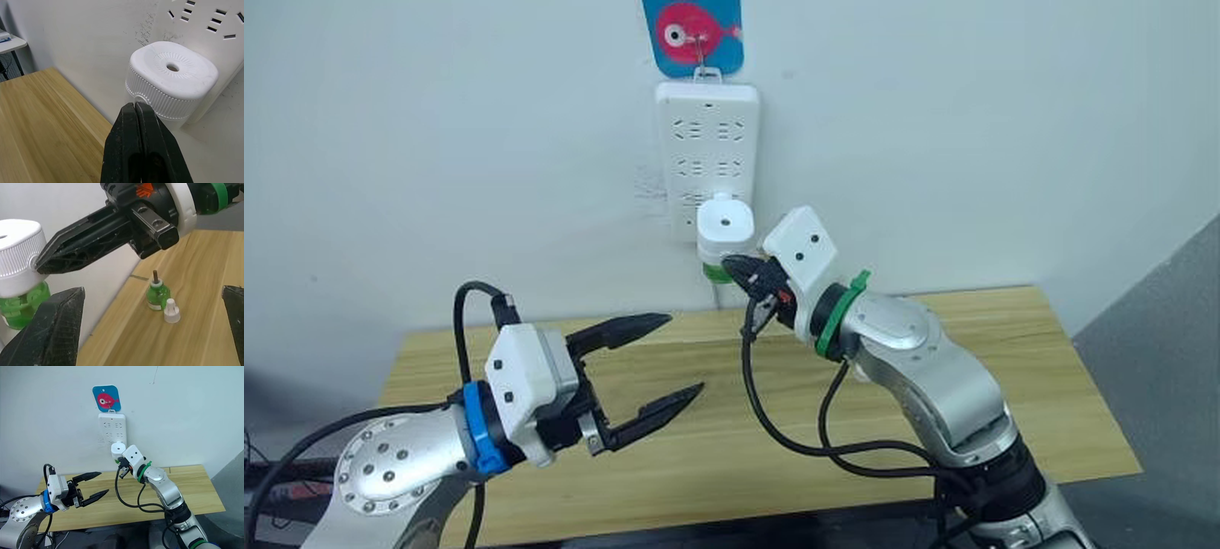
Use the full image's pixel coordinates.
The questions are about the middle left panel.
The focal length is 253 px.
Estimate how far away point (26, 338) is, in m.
0.066
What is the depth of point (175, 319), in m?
0.437
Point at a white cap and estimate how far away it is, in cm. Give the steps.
Pixel: (171, 310)
Edges: (172, 298), (172, 322)
Size in pixels = 322 - 298 = 24 px
Real size ≈ 4.2 cm
Distance = focal length × real size / size in pixels = 253 × 4.2 / 24 = 44.3 cm
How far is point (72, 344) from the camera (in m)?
0.082
